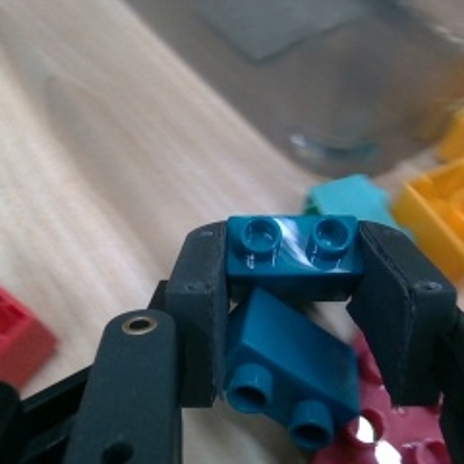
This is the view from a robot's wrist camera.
Give me the depth of the blue brick located at <290, 372>. Round it. Say it as you would aloud.
Eight centimetres.
open gripper how much for the blue brick located at <290, 372>? Round it. Say it as you would aloud.
Three centimetres.
